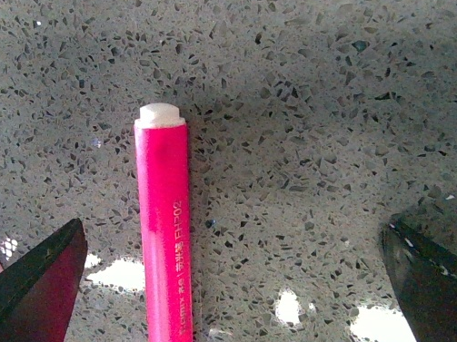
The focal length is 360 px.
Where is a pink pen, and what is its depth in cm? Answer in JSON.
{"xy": [159, 128], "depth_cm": 10.2}
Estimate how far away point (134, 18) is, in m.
0.112
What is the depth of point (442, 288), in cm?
7.7
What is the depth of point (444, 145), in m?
0.094
